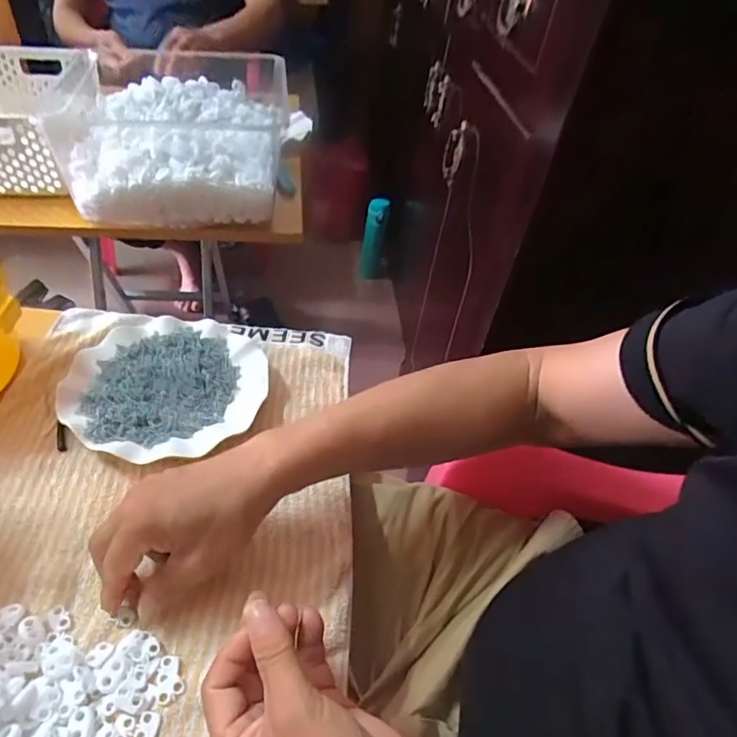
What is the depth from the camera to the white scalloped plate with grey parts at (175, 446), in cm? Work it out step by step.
Edge pixels: (56, 390), (268, 390)
Real span parallel to the image plane ≈ 20.2 cm
Apparent span = 268 - 56 = 212 px
Focal length ≈ 520 px
Depth = focal length × real span / apparent span = 520 × 20.2 / 212 = 49.5 cm
